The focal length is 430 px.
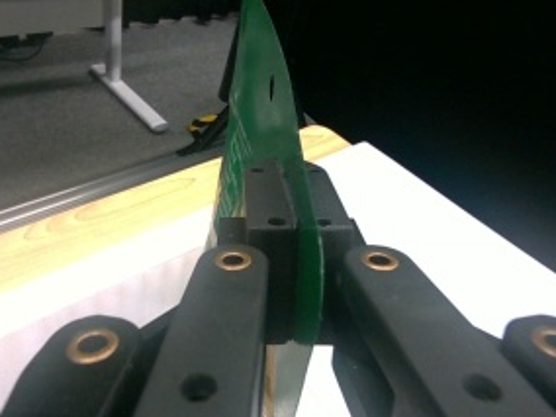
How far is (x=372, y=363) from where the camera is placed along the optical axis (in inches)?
2.71

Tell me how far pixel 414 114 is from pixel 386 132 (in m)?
0.10

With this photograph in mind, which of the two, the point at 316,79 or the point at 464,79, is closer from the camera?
the point at 464,79

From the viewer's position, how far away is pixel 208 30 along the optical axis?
96.08 inches

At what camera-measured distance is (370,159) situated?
0.58 m

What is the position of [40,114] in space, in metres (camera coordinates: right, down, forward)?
(-0.865, -0.342, 1.482)

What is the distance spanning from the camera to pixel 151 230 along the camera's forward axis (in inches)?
15.55

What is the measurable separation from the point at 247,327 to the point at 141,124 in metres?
1.66

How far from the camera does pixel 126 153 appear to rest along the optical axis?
145.0cm

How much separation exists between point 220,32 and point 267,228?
2600mm

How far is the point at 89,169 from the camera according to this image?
1343mm

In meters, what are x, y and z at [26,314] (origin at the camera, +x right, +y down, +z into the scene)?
(-0.186, 0.078, 0.301)

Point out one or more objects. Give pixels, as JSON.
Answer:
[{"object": "snack pouch", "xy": [265, 89]}]

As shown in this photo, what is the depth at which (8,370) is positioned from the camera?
19.4 cm

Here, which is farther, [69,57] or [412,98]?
[69,57]

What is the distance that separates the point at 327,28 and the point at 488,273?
3.457ft

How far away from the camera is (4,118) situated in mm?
1421

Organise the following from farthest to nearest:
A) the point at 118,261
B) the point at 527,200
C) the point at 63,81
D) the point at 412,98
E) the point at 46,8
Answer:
1. the point at 63,81
2. the point at 46,8
3. the point at 412,98
4. the point at 527,200
5. the point at 118,261
